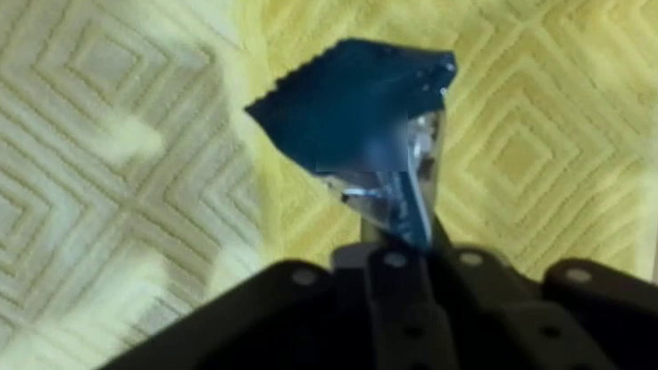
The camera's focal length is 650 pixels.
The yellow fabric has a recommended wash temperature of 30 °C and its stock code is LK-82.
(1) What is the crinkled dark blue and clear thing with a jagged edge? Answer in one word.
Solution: Wrapper
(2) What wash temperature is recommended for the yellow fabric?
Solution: The recommended wash temperature for the yellow fabric is 30 °C.
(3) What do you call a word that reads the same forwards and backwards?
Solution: A word that reads the same in both directions is called a palindrome.
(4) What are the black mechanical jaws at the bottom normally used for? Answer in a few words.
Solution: Gripping and holding things
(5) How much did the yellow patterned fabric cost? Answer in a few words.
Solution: Can't tell from the photo
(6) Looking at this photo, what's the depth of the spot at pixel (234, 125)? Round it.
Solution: 0.25 meters, roughly.
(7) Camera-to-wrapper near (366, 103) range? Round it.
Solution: I'd say 0.13 meters.
